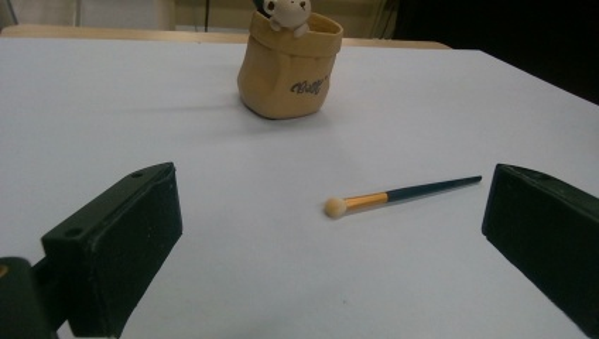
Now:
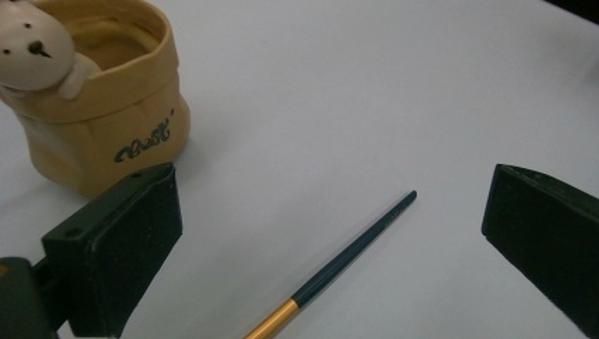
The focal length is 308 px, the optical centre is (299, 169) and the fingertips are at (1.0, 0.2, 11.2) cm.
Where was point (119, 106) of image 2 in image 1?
[310, 54]
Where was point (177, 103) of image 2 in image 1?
[329, 75]
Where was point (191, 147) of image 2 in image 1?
[320, 114]
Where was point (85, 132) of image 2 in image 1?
[288, 62]
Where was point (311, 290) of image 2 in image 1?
[398, 193]
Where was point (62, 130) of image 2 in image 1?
[280, 57]
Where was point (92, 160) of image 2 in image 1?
[280, 83]
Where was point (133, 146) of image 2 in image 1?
[302, 84]
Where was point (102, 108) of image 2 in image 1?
[303, 51]
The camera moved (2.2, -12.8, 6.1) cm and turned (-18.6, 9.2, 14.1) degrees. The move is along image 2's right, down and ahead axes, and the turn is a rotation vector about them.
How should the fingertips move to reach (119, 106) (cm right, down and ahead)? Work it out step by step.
Same point in image 1: (310, 54)
Lens distortion: small
Corrected for the turn = (310, 54) rotated by (18.6, -9.2, -14.1) degrees = (208, -76)
Shift in y = -76 − 106 = -182 px
Pixels from centre = -76 − 169 = -245 px
Depth = (focal length × move down − pixels from centre × move ahead) ÷ shift = (308 × (-12.8) − (-245) × 6.1) ÷ (-182) = (-3942.4 − (-1494.5)) ÷ (-182) = -2447.9 ÷ (-182) = 13.5 cm
Right of the camera = (x − centre x) × depth ÷ focal length = (119 − 299) × 13.5 ÷ 308 = -7.9 cm
Down from the camera = (y − centre y) × depth ÷ focal length = (106 − 169) × 13.5 ÷ 308 = -2.8 cm
From the fingertips = (right, down, depth) − fingertips = (-7.9, -2.8, 13.5) − (1.0, 0.2, 11.2) = (-8.9, -3.0, 2.3) cm
Between the fingers? no
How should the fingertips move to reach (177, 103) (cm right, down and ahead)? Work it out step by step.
Same point in image 1: (329, 75)
Lens distortion: small
Corrected for the turn = (329, 75) rotated by (18.6, -9.2, -14.1) degrees = (238, -50)
Shift in y = -50 − 103 = -153 px
Pixels from centre = -50 − 169 = -219 px
Depth = (focal length × move down − pixels from centre × move ahead) ÷ shift = (308 × (-12.8) − (-219) × 6.1) ÷ (-153) = (-3942.4 − (-1335.9)) ÷ (-153) = -2606.5 ÷ (-153) = 17.0 cm
Right of the camera = (x − centre x) × depth ÷ focal length = (177 − 299) × 17.0 ÷ 308 = -6.7 cm
Down from the camera = (y − centre y) × depth ÷ focal length = (103 − 169) × 17.0 ÷ 308 = -3.6 cm
From the fingertips = (right, down, depth) − fingertips = (-6.7, -3.6, 17.0) − (1.0, 0.2, 11.2) = (-7.7, -3.8, 5.8) cm
Between the fingers? no
